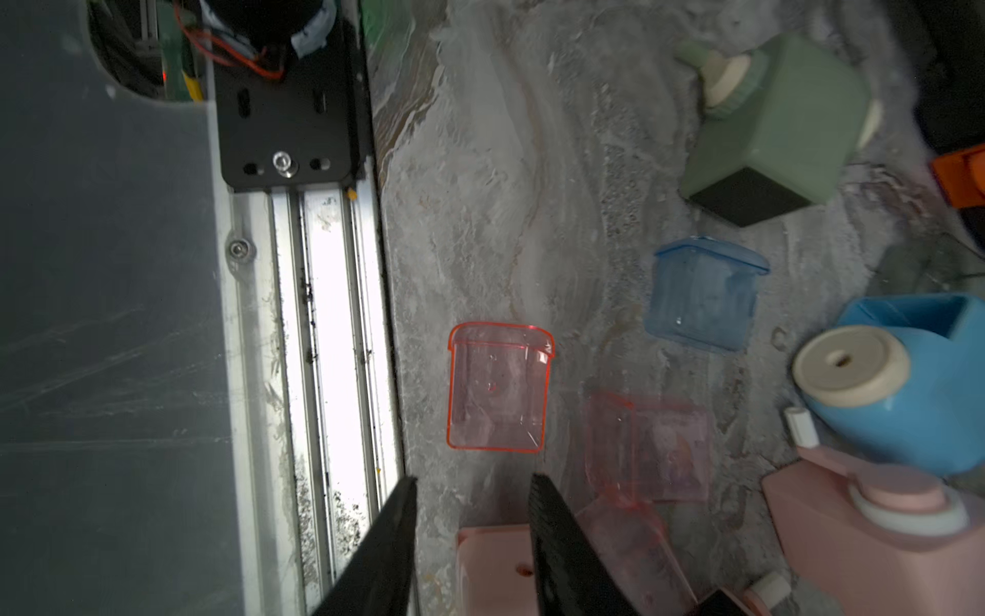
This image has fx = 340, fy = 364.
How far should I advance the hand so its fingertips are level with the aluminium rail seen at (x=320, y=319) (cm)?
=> 10.7 centimeters
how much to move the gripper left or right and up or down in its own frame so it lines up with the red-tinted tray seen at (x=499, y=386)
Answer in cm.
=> 1.1 centimeters to the right; 4.6 centimeters down
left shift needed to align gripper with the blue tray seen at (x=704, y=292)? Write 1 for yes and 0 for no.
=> 0
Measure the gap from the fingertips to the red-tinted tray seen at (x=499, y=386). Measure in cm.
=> 11.0 centimeters
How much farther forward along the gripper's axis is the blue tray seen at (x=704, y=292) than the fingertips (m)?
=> 0.119 meters
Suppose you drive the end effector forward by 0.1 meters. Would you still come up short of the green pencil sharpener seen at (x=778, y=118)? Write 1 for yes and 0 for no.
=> 1
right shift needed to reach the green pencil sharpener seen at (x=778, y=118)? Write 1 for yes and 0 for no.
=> 1
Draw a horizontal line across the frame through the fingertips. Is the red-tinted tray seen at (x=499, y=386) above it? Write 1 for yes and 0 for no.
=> 1
